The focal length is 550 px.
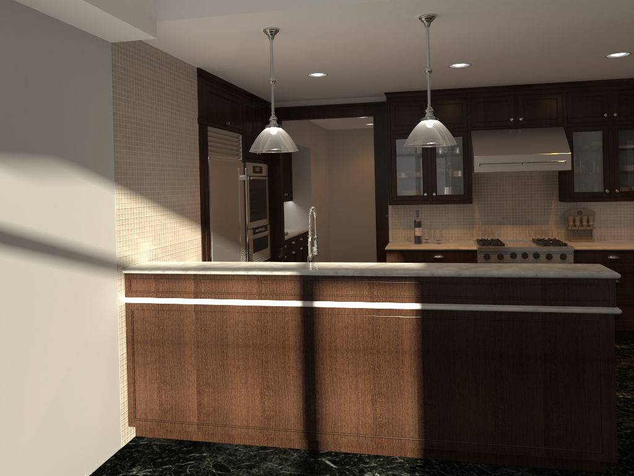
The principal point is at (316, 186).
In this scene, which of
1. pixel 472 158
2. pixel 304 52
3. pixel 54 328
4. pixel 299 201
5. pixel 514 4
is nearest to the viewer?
pixel 54 328

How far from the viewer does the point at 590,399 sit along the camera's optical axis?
2892 millimetres

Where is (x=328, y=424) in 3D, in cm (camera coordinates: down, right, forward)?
(138, 7, 318)

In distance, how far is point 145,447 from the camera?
3363mm

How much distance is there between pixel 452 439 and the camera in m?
3.04

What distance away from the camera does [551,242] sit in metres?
5.61

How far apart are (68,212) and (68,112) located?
1.77 feet

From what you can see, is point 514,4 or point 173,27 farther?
point 173,27

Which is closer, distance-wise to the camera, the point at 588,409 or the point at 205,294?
the point at 588,409

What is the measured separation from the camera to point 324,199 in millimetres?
9598

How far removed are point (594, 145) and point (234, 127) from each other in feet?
12.1

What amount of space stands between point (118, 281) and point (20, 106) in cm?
125

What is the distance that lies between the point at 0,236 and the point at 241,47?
6.94 ft

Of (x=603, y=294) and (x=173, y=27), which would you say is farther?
(x=173, y=27)

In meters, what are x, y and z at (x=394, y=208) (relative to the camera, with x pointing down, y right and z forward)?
(0.26, 0.91, 6.37)

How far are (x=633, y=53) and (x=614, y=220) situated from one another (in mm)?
2132

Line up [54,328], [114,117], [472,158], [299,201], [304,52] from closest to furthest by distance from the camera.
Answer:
[54,328] < [114,117] < [304,52] < [472,158] < [299,201]

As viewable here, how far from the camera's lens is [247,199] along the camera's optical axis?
5742 millimetres

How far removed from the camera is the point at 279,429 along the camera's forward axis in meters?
3.24

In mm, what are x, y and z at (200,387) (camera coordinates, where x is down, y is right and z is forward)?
(1232, -715, 3347)

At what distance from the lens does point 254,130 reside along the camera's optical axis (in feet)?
19.8

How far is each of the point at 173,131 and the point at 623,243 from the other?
4.60 metres

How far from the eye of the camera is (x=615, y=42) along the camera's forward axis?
4.07 m
